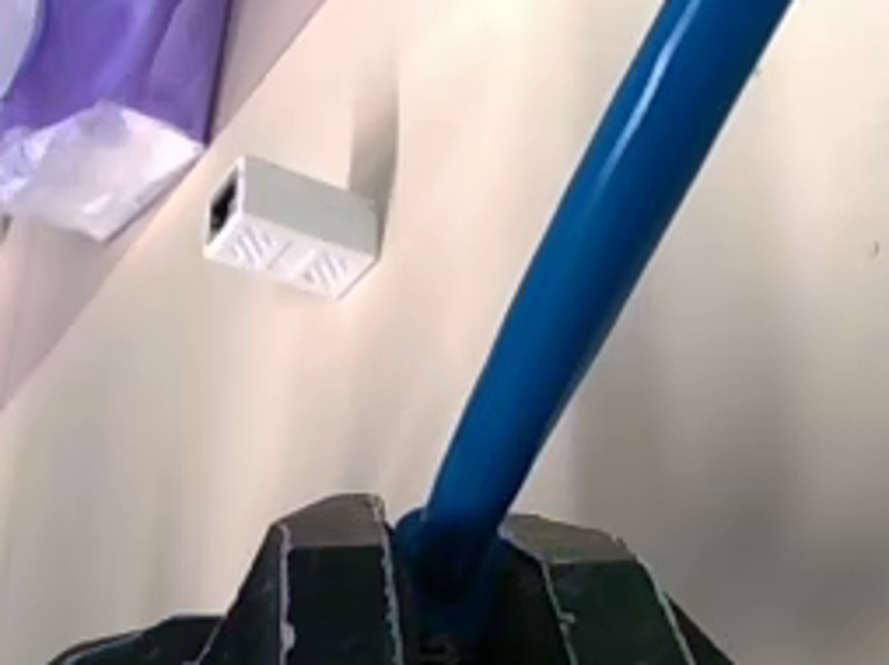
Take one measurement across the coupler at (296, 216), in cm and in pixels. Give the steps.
Actual size ≈ 2.4 cm
Edges: (276, 279), (310, 176)
Size in the image = sqrt((310 - 276)^2 + (279 - 176)^2) = 108 px
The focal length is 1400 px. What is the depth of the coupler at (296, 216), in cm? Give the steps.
Distance = focal length * actual size / size in the image = 1400 * 2.4 / 108 = 31.1 cm
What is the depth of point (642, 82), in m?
0.08
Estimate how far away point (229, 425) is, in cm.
35.5
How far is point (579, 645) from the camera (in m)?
0.08
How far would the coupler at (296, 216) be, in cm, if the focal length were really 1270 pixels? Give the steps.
Distance = focal length * actual size / size in the image = 1270 * 2.4 / 108 = 28.2 cm
